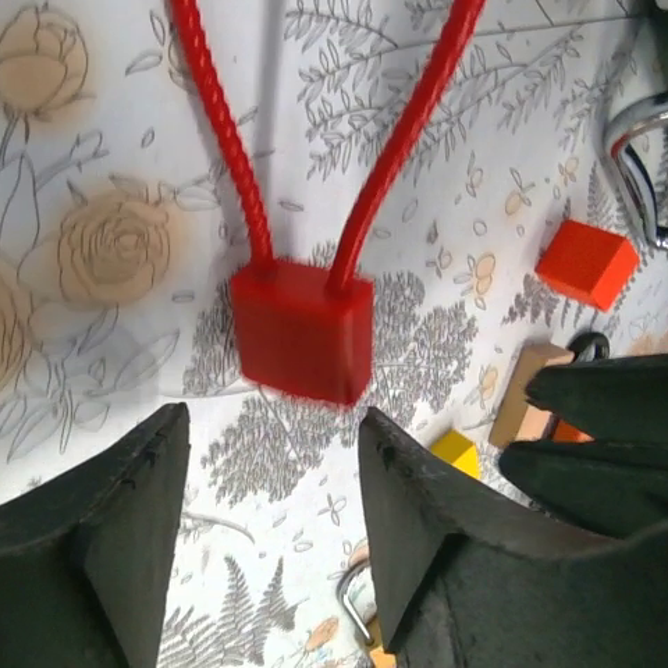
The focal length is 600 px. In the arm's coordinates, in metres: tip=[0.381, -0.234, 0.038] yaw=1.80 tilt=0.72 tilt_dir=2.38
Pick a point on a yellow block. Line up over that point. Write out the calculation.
Yellow block: at (454, 441)
Where the gripper would land: (219, 374)
Gap right in the picture ≈ 0.108 m
Gap up in the picture ≈ -0.070 m
Picture right, in the arm's axes = (cos(yaw), sin(yaw)) = (cos(1.80), sin(1.80)) = (-0.227, 0.974)
Picture up, in the arm's axes = (-sin(yaw), cos(yaw)) = (-0.974, -0.227)
Move = gap right × picture right + gap up × picture up = 0.108 × (-0.227, 0.974) + (-0.070) × (-0.974, -0.227) = (0.044, 0.121) m
Target = tip + move = (0.381, -0.234) + (0.044, 0.121) = (0.425, -0.113) m
Length of the move = √(0.044² + 0.121²) = 0.129 m
Lined up to begin with (within 0.02 m)? 0.129 ≥ 0.02, so no
